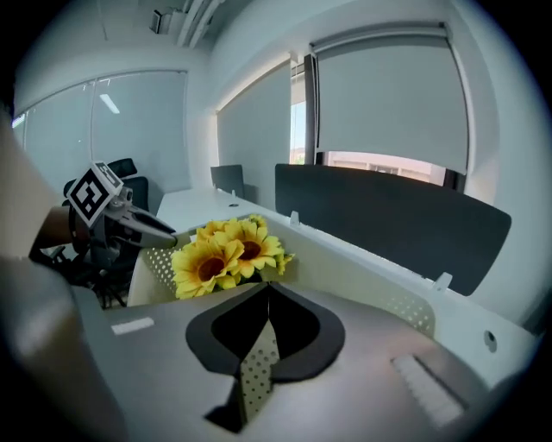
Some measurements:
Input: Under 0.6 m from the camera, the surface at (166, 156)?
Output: No
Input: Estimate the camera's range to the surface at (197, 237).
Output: Approximately 0.162 m
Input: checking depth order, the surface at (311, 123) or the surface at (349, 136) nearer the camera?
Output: The surface at (349, 136)
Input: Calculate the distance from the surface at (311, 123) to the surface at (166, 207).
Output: Approximately 1.142 m
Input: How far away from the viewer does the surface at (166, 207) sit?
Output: Approximately 0.815 m
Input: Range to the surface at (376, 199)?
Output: Approximately 0.284 m
